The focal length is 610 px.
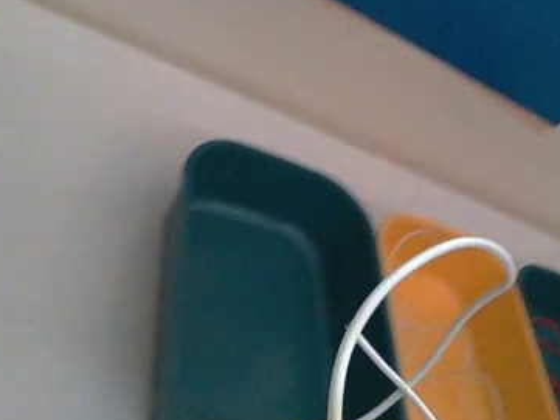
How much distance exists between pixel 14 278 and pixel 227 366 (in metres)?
0.15

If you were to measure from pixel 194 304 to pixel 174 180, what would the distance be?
11.3 cm

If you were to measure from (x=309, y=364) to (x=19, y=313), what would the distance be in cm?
20.3

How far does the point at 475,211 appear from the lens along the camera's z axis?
2.367 ft

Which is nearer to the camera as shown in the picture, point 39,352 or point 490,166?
point 39,352

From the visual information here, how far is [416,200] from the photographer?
66.8cm

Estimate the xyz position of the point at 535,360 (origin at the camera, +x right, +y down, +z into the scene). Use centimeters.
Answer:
(21.9, 12.9, 50.2)

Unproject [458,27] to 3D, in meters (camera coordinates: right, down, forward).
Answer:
(0.168, -0.172, 0.566)

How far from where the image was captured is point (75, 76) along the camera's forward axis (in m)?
0.51

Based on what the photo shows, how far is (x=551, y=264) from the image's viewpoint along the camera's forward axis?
29.41 inches

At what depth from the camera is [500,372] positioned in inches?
20.71

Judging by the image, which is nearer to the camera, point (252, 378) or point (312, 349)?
point (252, 378)

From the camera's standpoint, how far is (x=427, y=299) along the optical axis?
57.1 centimetres

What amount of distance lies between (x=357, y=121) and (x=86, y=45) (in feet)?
0.91

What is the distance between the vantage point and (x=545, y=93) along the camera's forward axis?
62.7cm

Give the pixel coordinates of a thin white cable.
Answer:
[427,273]

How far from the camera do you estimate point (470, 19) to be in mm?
560
